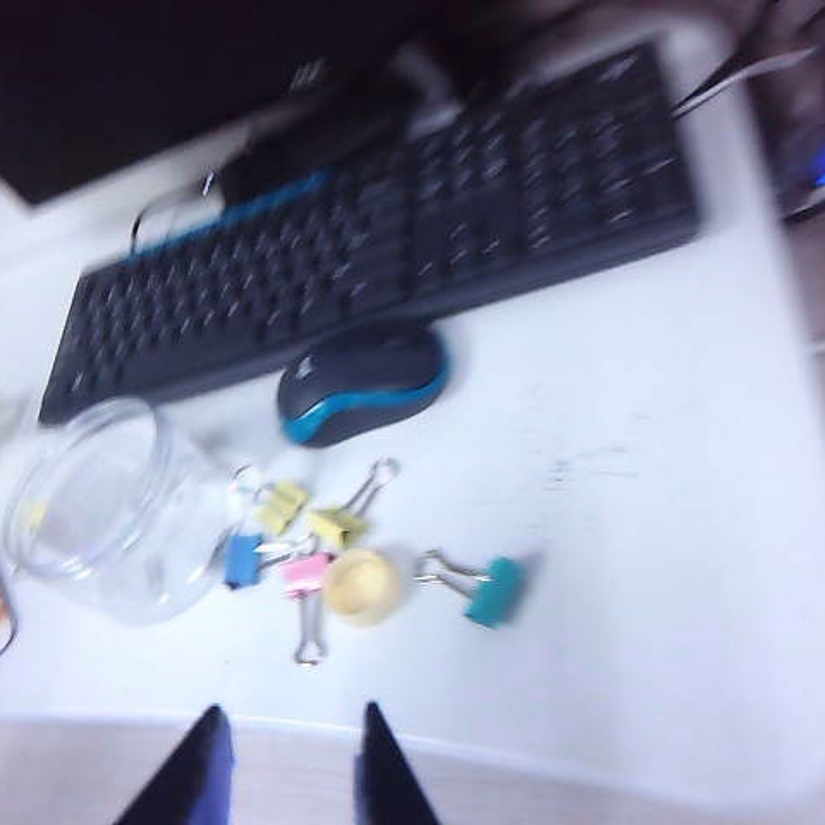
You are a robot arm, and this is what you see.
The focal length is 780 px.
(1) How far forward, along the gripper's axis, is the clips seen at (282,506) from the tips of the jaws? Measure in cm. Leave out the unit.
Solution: 24.8
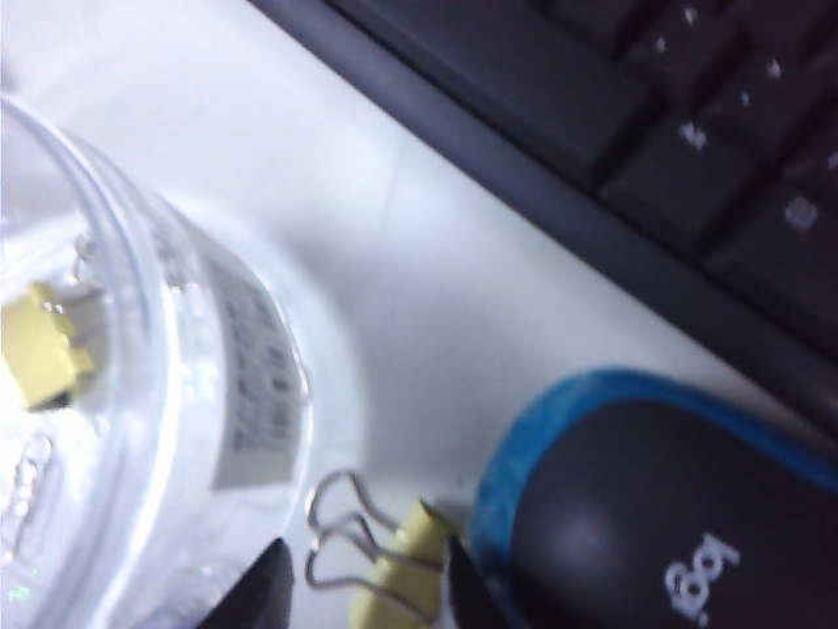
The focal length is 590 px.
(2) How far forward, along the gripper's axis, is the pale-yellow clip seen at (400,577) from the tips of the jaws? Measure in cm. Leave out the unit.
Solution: 1.5
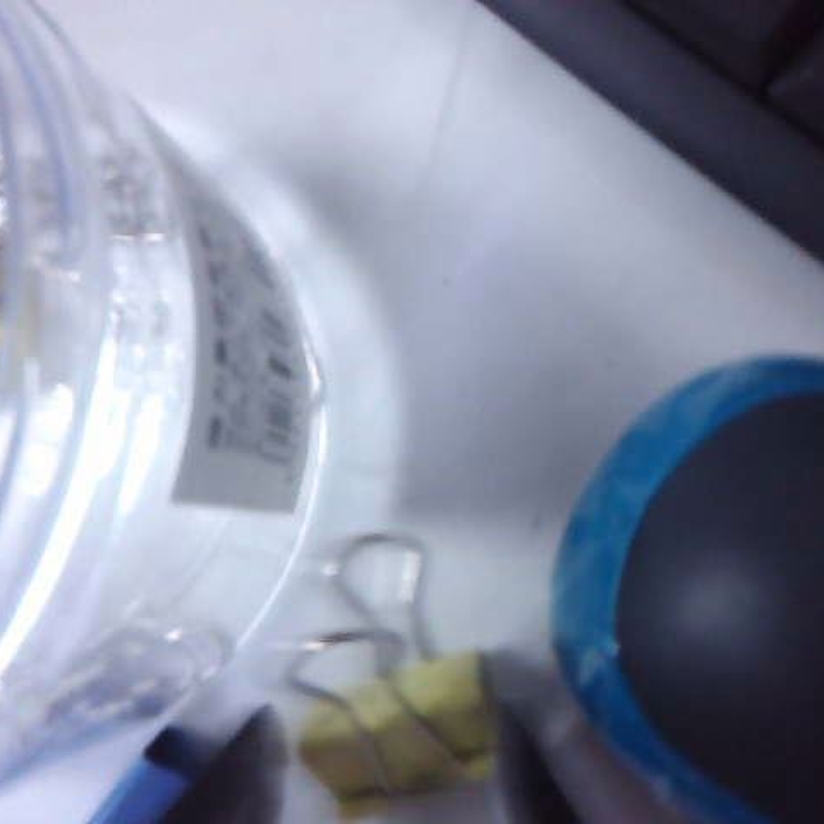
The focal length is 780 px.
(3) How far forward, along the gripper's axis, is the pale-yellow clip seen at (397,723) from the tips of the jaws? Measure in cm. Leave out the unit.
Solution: 0.8
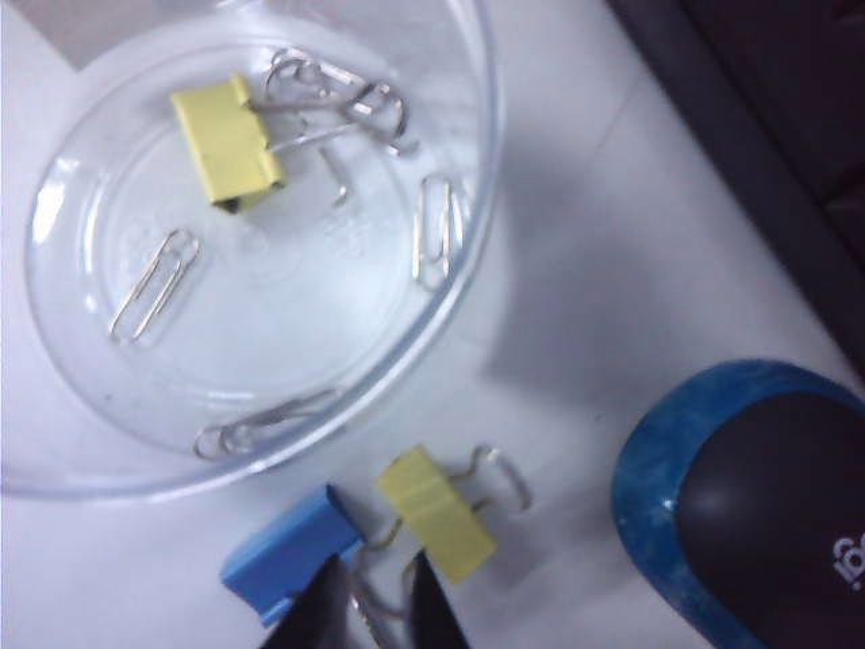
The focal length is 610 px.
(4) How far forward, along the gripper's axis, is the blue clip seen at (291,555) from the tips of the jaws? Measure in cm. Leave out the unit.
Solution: 1.8
